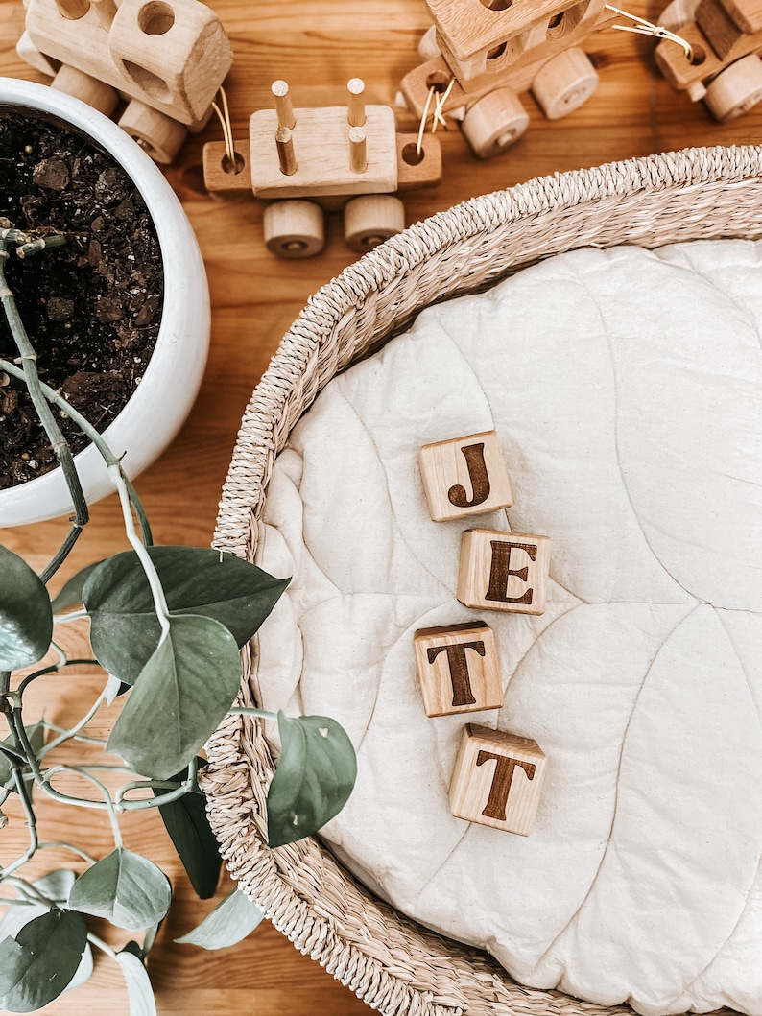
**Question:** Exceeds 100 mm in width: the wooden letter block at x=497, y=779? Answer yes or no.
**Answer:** No

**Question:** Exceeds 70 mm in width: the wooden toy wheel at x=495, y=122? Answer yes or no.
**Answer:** No

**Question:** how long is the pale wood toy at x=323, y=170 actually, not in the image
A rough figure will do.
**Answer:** 128 mm

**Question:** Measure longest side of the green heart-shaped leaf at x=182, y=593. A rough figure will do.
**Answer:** 77 mm

